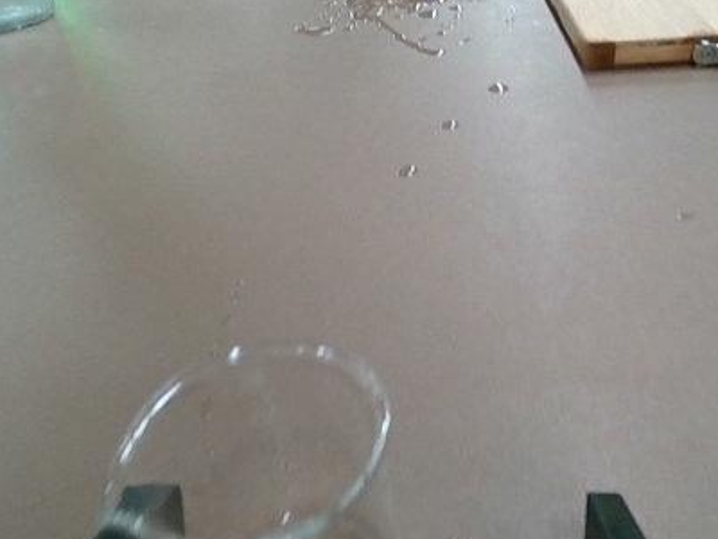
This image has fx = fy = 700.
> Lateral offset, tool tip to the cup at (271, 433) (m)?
0.035 meters to the left
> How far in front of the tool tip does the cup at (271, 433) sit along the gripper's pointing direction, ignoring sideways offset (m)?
roughly 0.035 meters
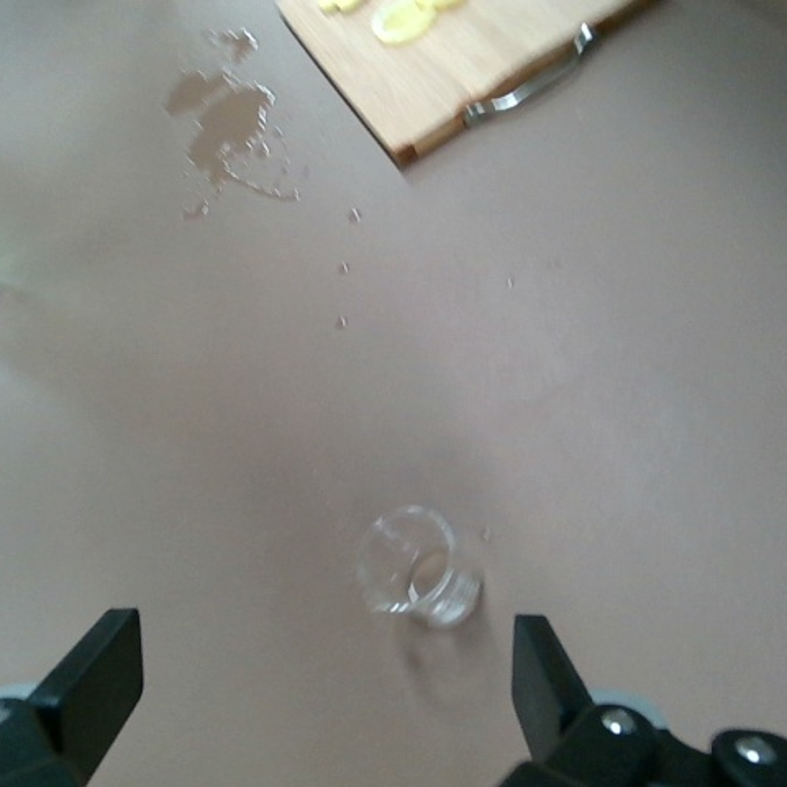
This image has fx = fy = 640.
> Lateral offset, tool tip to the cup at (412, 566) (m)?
0.033 meters to the right
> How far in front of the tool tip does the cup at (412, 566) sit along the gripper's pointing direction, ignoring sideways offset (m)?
roughly 0.184 meters
